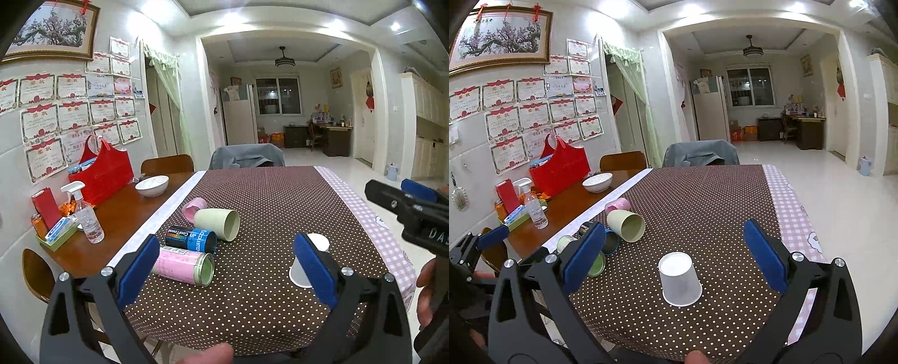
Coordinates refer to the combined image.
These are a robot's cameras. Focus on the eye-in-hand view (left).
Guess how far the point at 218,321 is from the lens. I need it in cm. 22.1 centimeters.
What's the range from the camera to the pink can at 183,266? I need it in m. 0.283 meters.
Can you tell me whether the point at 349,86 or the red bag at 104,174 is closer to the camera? The red bag at 104,174.
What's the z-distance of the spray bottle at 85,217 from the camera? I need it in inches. 16.5 inches.
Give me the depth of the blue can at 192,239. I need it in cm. 35.5 centimeters.
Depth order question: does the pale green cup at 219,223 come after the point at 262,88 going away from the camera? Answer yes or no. No.
